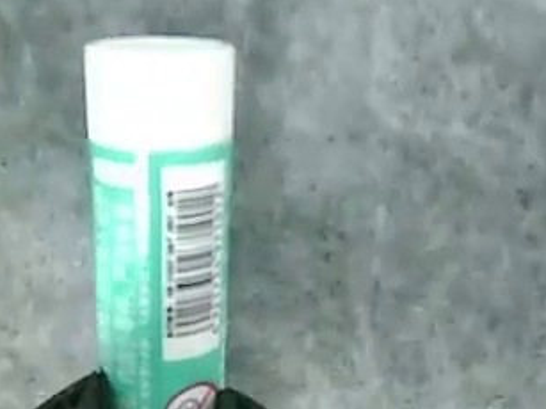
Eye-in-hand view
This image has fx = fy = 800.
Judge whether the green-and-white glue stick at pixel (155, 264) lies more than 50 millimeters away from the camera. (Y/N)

Y

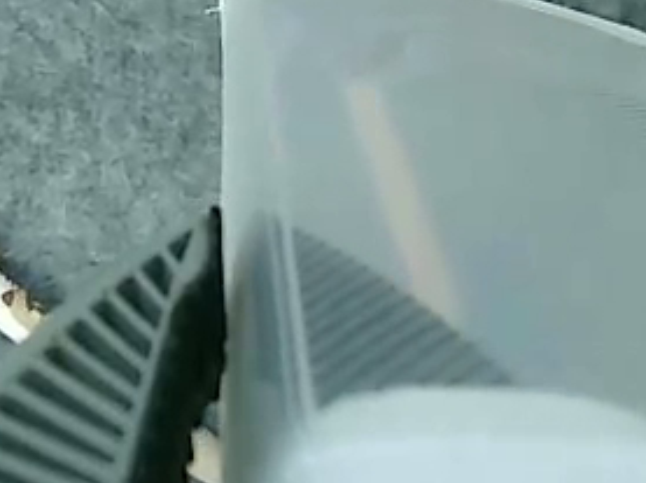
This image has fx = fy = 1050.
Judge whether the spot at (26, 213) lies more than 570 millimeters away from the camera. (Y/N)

N

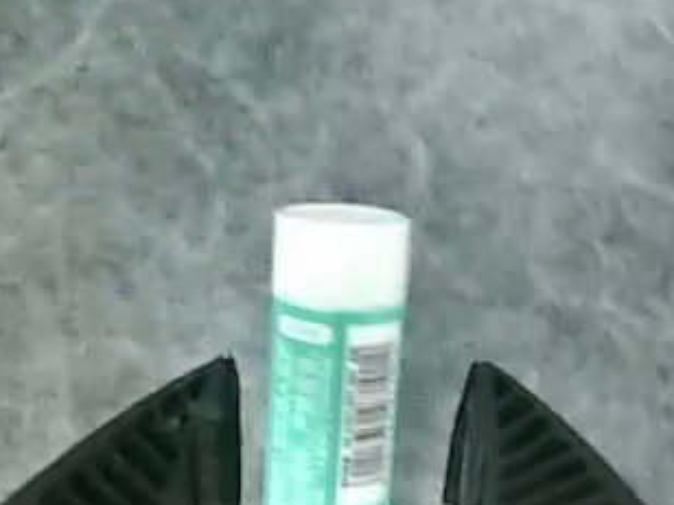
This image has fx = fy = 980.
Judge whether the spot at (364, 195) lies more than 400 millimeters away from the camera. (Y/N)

N

